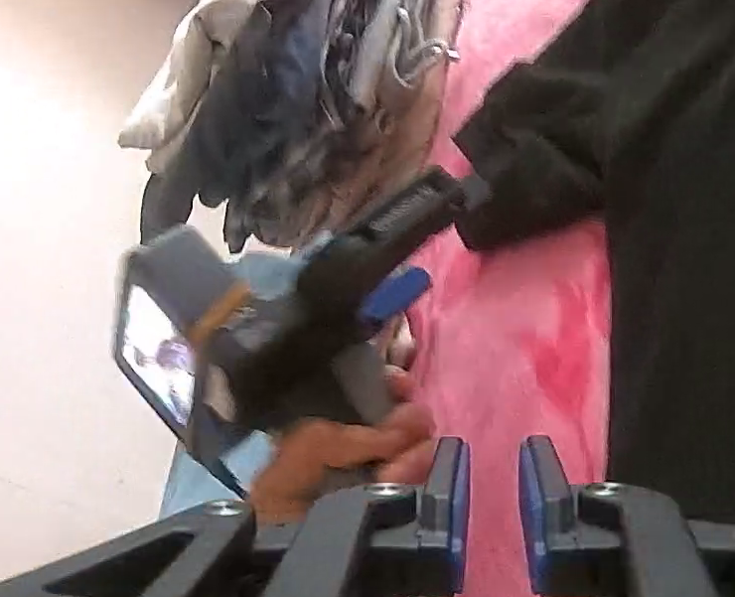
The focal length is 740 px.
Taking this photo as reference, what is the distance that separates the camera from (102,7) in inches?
59.23

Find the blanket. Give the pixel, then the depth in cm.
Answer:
[532,368], 38.5 cm

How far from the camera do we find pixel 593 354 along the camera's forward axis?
349mm

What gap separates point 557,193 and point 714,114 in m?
0.104

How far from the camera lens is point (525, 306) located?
0.413 metres

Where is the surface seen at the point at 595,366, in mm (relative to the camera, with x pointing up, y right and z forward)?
(-33, 109, 344)

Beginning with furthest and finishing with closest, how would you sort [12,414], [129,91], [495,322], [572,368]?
[129,91]
[12,414]
[495,322]
[572,368]

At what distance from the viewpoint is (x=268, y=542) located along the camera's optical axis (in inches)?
3.68

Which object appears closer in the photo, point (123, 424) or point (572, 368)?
point (572, 368)

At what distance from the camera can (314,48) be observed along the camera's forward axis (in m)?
0.550

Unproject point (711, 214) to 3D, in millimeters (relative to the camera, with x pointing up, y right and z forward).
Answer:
(38, 150, 298)

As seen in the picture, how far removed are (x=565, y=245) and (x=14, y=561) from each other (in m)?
1.180

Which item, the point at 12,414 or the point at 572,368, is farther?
the point at 12,414

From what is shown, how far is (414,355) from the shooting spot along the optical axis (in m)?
0.487

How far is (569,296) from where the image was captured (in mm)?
382

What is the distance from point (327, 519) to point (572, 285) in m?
0.313

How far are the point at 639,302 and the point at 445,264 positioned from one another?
0.657 feet

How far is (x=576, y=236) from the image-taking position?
393 millimetres
